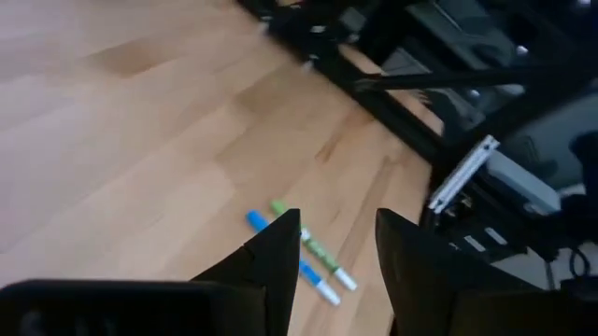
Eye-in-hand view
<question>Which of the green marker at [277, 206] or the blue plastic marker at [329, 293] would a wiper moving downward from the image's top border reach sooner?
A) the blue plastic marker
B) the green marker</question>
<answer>B) the green marker</answer>
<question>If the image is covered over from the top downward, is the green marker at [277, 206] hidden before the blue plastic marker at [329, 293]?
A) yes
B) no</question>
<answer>A) yes</answer>
